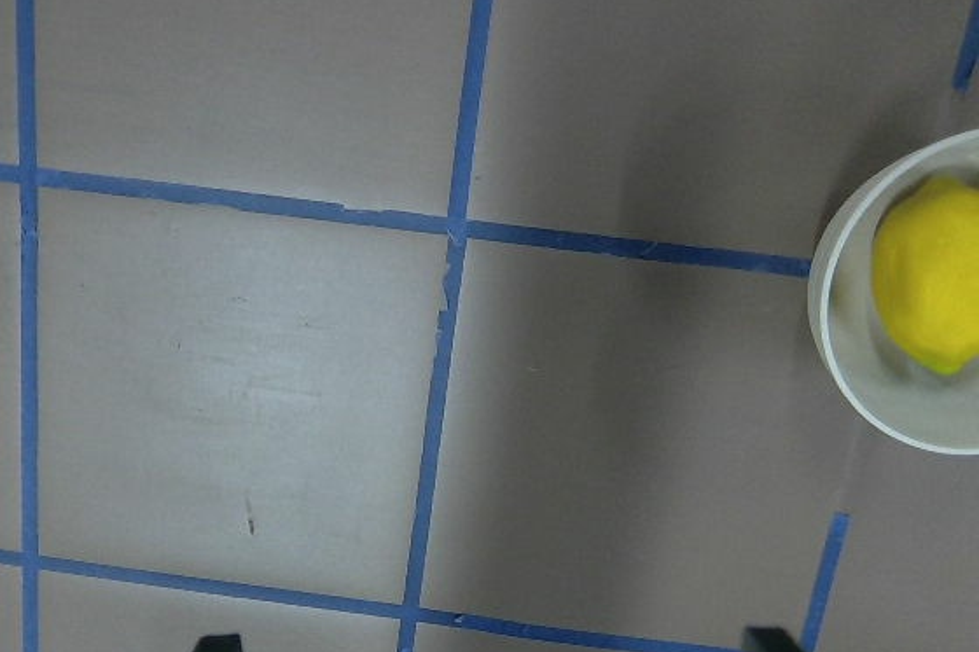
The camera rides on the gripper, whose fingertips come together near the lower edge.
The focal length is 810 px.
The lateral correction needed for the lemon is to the right.
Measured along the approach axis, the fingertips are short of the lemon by 0.231 meters.
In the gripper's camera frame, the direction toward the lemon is up.
